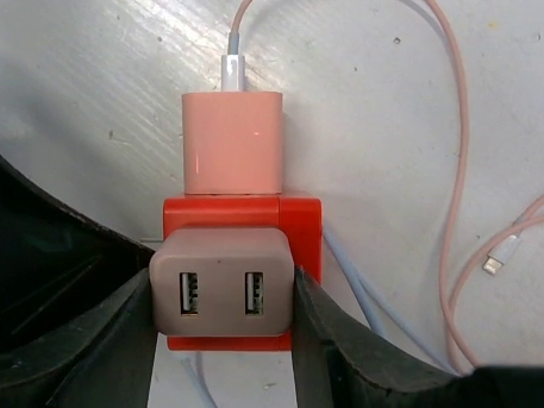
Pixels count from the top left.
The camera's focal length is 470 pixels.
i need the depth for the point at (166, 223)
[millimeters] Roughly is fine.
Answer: 165 mm.
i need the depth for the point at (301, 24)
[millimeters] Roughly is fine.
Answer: 214 mm.
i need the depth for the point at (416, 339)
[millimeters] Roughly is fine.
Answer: 232 mm.
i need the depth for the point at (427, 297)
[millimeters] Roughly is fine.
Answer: 230 mm.
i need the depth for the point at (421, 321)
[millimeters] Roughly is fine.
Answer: 231 mm.
